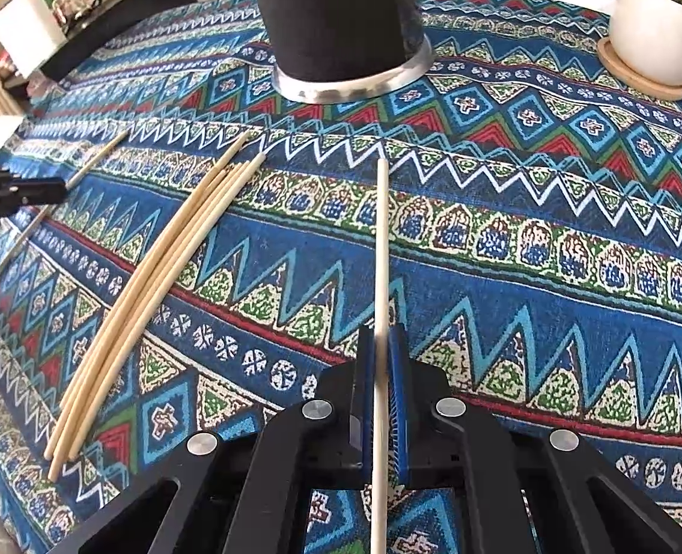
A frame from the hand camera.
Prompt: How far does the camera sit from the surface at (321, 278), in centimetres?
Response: 15.2

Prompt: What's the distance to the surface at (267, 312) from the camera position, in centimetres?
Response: 15.1

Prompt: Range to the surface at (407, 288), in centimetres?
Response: 14.2

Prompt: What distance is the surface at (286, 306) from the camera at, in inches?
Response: 5.9

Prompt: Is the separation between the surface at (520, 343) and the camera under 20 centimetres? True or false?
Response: True.

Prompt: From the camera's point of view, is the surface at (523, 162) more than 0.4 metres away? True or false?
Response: False.

